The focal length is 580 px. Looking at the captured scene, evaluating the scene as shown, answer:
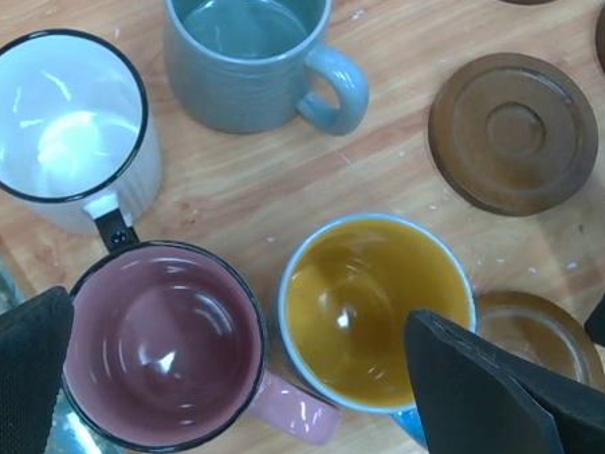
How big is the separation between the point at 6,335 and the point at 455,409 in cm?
8.8

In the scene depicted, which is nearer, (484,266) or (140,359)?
(140,359)

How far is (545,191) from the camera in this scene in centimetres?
39.1

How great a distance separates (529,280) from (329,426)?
19.4cm

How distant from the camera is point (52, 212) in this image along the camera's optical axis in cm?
27.7

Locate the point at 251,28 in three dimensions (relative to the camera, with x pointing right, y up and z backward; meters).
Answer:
(-0.035, 0.132, -0.387)

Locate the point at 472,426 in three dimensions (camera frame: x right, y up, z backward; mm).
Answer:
(31, -36, -108)

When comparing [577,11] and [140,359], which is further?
[577,11]

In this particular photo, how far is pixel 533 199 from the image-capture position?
1.276ft

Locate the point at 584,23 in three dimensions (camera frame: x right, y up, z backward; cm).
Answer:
(19.6, 14.3, -43.1)

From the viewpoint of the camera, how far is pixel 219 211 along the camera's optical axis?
366 millimetres

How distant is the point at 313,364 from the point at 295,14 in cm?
22.1

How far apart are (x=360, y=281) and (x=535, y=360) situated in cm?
12.0

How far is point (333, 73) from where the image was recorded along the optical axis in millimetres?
312

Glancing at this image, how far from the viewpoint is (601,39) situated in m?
0.423

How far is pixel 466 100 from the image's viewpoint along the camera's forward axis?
0.396 meters

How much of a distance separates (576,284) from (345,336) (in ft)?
0.510

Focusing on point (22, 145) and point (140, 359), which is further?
point (140, 359)

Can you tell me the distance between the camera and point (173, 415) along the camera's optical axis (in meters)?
0.303

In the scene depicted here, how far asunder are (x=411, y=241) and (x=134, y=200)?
5.97 inches

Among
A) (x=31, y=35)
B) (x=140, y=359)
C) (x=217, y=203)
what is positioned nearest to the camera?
(x=31, y=35)

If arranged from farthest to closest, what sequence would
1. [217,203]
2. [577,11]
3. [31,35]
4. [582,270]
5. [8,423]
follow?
[577,11] → [582,270] → [217,203] → [31,35] → [8,423]

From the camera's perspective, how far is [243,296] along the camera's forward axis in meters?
0.244
